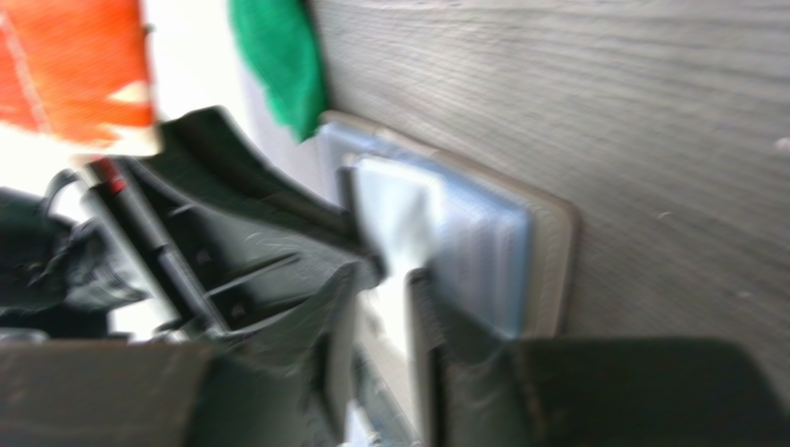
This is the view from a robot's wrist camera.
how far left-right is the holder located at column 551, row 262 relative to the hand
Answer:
4 centimeters right
